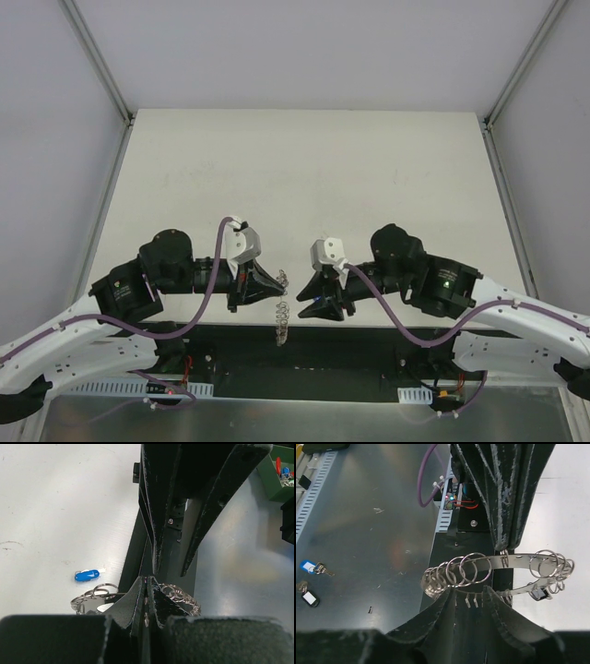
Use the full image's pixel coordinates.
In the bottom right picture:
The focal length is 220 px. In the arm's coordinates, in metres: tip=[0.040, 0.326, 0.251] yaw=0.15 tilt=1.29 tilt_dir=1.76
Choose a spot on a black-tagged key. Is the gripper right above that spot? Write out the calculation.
Black-tagged key: pixel (309, 598)
Going straight down, the gripper lands at: (489, 630)
Error right in the image ≈ -0.362 m
Error up in the image ≈ 0.067 m
Image right, in the arm's axes = (cos(yaw), sin(yaw)) = (cos(0.15), sin(0.15)) = (0.989, 0.149)
Image up, in the arm's axes = (-sin(yaw), cos(yaw)) = (-0.149, 0.989)
Move = error right × image right + error up × image up = -0.362 × (0.989, 0.149) + 0.067 × (-0.149, 0.989) = (-0.368, 0.012) m
Target = tip + move = (0.040, 0.326) + (-0.368, 0.012) = (-0.328, 0.338) m
Distance to move = √((-0.368)² + 0.012²) = 0.368 m
Lined up (within 0.02 m)? 0.368 ≥ 0.02, so no
